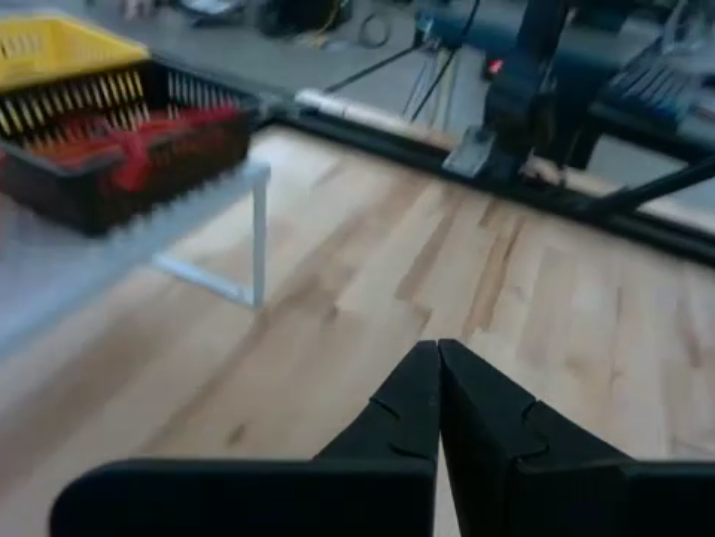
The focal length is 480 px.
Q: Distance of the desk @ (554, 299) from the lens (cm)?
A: About 51.2 centimetres
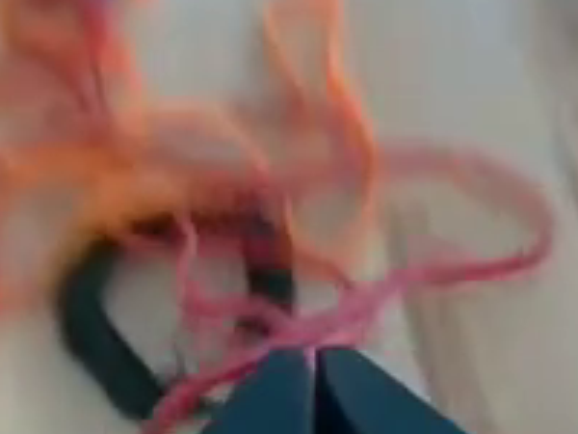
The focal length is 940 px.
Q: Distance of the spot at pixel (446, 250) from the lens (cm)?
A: About 20.2 centimetres
